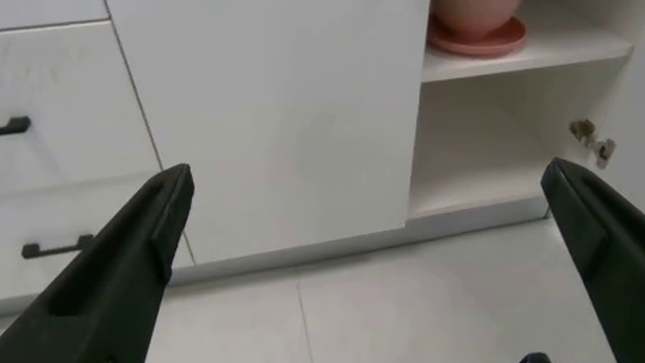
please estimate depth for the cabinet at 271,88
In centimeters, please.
I'd say 62.5 cm.
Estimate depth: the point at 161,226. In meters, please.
Depth: 0.105 m.
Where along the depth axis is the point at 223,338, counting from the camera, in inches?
About 31.1 in.
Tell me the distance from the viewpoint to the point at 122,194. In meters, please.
Roughly 0.671 m.
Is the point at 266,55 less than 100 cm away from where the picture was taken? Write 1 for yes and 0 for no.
1
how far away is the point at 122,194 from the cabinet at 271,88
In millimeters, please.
Approximately 265 mm.
